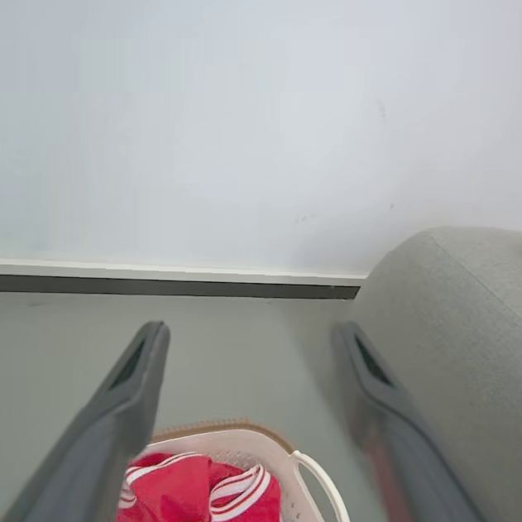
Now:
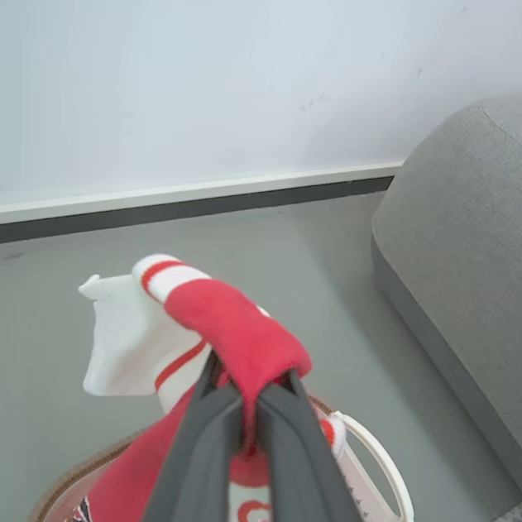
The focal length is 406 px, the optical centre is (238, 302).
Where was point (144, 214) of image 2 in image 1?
[156, 287]
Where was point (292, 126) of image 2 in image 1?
[287, 233]
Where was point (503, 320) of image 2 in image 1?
[443, 397]
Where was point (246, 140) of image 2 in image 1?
[249, 239]
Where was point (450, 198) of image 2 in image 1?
[404, 296]
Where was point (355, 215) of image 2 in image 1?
[336, 314]
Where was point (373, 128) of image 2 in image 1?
[354, 245]
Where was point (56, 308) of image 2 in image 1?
[68, 351]
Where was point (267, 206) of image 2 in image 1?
[261, 297]
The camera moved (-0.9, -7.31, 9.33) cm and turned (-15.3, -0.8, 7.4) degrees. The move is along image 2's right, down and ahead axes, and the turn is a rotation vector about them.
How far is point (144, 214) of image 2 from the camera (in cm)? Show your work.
Same point in image 1: (156, 287)
Lens distortion: small
Corrected for the turn = (156, 287) rotated by (15.3, 0.8, -7.4) degrees = (150, 186)
Parallax in y = 186 - 214 = -28 px
Pixels from centre = 186 - 302 = -116 px
Depth = (focal length * move down - pixels from centre * move ahead) / parallax = (406 * (-7.31) - (-116) * 9.33) / (-28) = (-2967.86 - (-1082.28)) / (-28) = -1885.58 / (-28) = 67.3 cm
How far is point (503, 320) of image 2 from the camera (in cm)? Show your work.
Same point in image 1: (443, 397)
Lens distortion: small
Corrected for the turn = (443, 397) rotated by (15.3, 0.8, -7.4) degrees = (450, 260)
Parallax in y = 260 - 320 = -60 px
Pixels from centre = 260 - 302 = -42 px
Depth = (focal length * move down - pixels from centre * move ahead) / parallax = (406 * (-7.31) - (-42) * 9.33) / (-60) = (-2967.86 - (-391.86)) / (-60) = -2576 / (-60) = 42.9 cm
